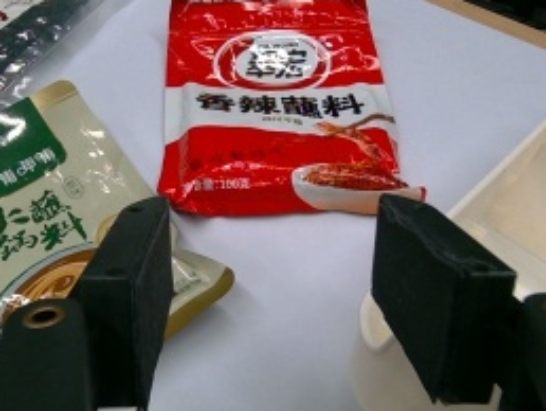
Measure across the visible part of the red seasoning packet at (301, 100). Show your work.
Physical span ≈ 15.2 cm
Edges: (167, 102), (389, 99)
Span in the image = √((389 - 167)² + (102 - 99)²) = 222 px
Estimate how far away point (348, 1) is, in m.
0.365
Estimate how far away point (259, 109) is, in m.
0.302
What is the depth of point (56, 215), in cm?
24.5
